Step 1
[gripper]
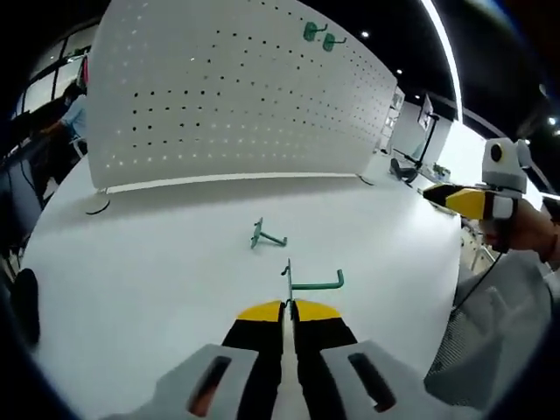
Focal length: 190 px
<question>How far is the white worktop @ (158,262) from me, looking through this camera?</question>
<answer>0.153 m</answer>
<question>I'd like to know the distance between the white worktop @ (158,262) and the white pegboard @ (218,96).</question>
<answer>0.242 m</answer>
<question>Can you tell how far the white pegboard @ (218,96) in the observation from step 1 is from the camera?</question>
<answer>0.227 m</answer>
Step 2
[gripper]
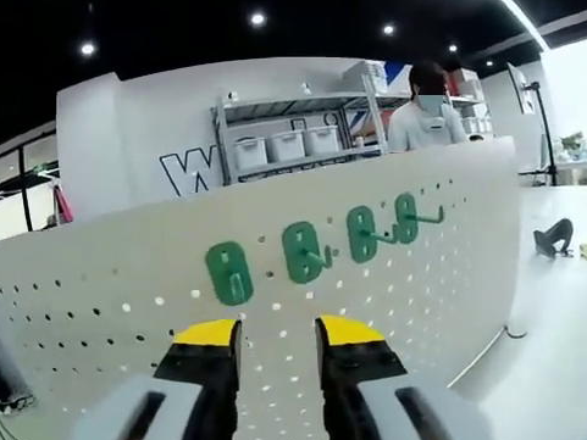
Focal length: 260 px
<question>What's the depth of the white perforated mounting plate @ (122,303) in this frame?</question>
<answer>0.141 m</answer>
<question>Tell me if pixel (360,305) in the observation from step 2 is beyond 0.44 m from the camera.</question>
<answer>no</answer>
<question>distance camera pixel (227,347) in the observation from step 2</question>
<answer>0.092 m</answer>
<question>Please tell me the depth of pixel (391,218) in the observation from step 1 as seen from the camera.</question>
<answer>0.382 m</answer>
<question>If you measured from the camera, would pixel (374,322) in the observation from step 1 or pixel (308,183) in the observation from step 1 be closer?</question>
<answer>pixel (374,322) in the observation from step 1</answer>
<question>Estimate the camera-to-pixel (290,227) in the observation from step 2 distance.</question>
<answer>0.176 m</answer>
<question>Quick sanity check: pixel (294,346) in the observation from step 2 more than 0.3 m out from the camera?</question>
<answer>no</answer>
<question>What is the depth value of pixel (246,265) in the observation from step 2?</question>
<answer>0.168 m</answer>
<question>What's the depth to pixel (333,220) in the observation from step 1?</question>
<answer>0.306 m</answer>
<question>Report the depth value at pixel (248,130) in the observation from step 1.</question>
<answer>0.293 m</answer>
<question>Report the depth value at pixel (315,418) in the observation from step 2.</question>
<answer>0.208 m</answer>
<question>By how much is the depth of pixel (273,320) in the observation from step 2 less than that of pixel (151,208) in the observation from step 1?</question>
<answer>0.031 m</answer>
